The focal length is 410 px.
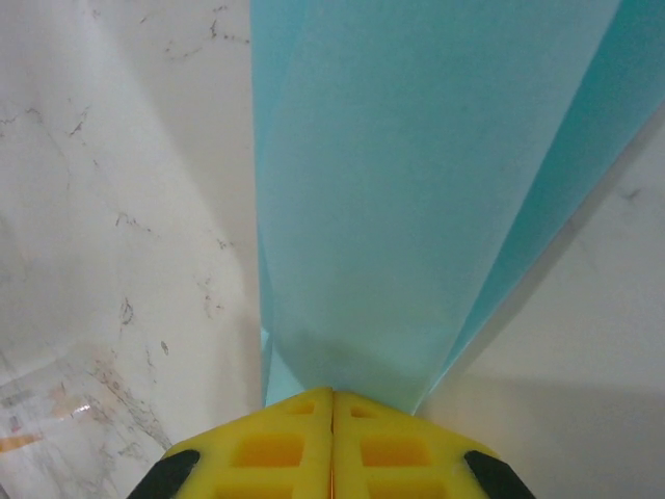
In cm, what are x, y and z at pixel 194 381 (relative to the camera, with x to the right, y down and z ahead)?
(-4.5, 4.2, 13.4)

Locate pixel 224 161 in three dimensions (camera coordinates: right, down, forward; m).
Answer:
(-0.027, -0.023, 0.101)

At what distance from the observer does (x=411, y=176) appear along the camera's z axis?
0.231 feet

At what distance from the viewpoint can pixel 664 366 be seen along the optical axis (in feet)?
0.178

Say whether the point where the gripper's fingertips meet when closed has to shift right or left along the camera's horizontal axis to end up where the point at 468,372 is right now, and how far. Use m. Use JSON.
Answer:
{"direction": "right", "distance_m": 0.023}

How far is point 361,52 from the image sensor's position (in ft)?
0.231

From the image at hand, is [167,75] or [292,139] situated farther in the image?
[167,75]

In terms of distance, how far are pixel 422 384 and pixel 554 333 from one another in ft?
0.088

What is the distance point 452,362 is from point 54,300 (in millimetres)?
211

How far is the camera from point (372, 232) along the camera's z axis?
7.8 cm

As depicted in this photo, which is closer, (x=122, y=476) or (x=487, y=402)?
(x=487, y=402)

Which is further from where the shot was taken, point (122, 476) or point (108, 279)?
point (122, 476)

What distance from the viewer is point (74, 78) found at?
14.3 centimetres

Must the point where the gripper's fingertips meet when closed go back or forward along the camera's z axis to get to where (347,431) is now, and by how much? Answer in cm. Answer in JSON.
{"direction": "back", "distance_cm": 2.3}

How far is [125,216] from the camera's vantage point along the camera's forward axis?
0.140 m

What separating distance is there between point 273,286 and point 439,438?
0.049 m

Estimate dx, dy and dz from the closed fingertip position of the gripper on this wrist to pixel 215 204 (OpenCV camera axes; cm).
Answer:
(-3.1, -4.9, 1.4)

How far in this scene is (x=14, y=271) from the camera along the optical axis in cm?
24.4

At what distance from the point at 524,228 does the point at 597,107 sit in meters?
0.018

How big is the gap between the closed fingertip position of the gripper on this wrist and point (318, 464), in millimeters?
33

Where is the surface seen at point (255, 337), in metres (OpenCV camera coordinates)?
(-0.020, 0.022, 0.108)

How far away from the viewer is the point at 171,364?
141 mm

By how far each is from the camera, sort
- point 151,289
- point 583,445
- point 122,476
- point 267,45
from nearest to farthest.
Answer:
point 583,445, point 267,45, point 151,289, point 122,476

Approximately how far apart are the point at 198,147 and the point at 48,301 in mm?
167

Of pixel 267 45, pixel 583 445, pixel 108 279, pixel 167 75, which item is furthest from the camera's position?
pixel 108 279

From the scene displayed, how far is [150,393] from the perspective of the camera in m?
0.157
